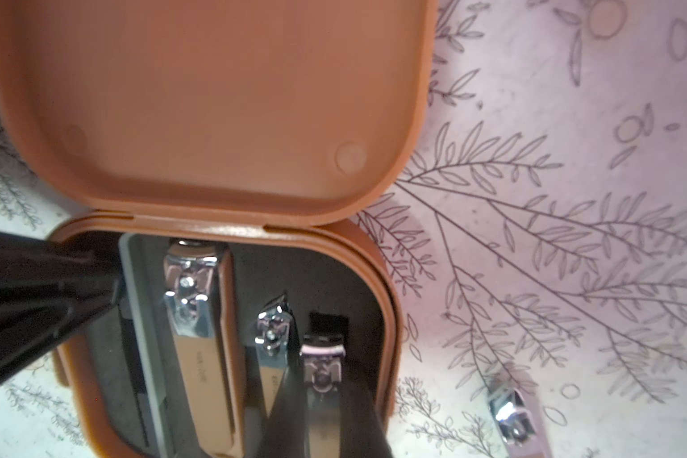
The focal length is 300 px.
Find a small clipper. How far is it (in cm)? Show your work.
Location: (526, 444)
Edge pixels: (506, 447), (540, 432)
Apparent size = √((540 − 506)² + (447 − 432)²) = 37 px
Actual size ≈ 1.2 cm
Depth = focal length × actual size ÷ apparent size = 300 × 1.2 ÷ 37 = 9.7 cm
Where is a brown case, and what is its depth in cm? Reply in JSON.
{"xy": [211, 89], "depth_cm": 7.8}
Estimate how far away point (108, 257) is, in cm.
8.9
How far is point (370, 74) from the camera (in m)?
0.076
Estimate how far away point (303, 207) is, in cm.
8.2
